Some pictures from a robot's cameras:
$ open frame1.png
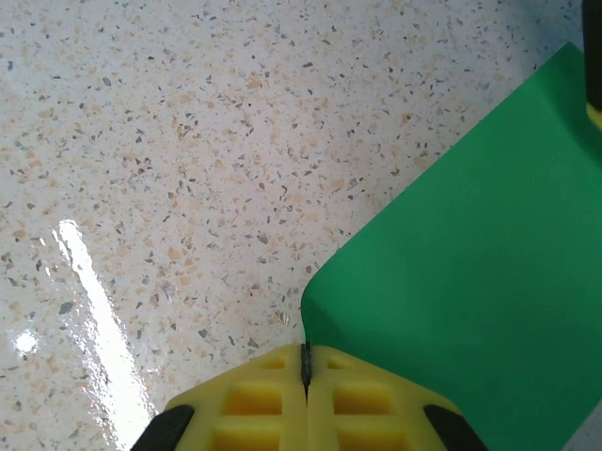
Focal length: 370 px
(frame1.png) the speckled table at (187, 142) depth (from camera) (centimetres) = 14.5
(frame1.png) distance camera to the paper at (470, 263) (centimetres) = 13.2
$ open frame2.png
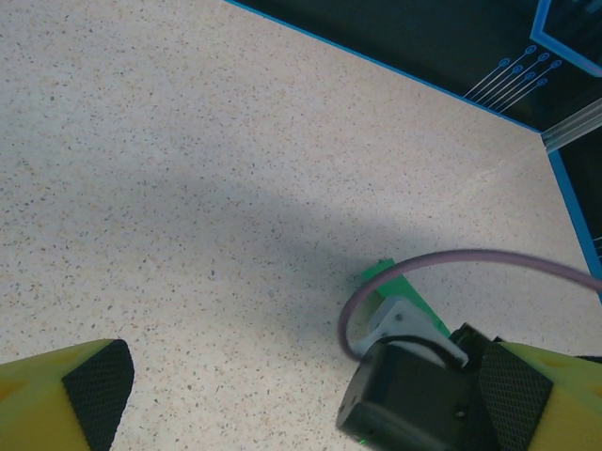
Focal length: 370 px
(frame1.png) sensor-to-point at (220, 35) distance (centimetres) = 15.6
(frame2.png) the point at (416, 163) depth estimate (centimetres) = 57.4
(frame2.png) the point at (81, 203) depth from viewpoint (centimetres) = 33.3
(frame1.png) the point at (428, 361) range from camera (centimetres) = 12.5
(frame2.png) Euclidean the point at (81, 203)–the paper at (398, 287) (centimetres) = 34.9
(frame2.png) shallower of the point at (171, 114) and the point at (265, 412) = point at (265, 412)
